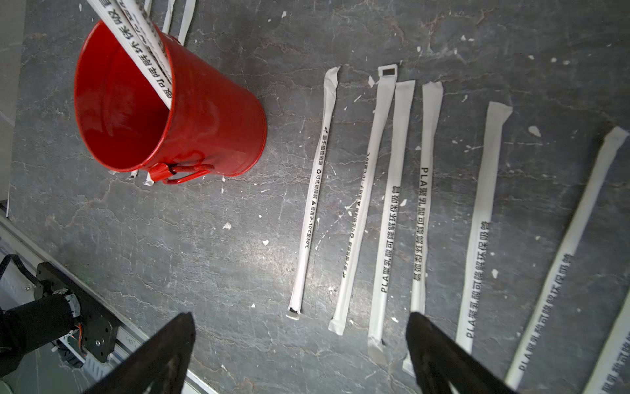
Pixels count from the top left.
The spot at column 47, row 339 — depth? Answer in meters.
0.317
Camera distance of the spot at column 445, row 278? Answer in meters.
0.188
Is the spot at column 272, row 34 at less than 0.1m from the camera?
no
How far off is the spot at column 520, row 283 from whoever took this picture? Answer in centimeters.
17.2
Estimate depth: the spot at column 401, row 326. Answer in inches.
8.0
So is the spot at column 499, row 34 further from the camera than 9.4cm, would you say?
yes
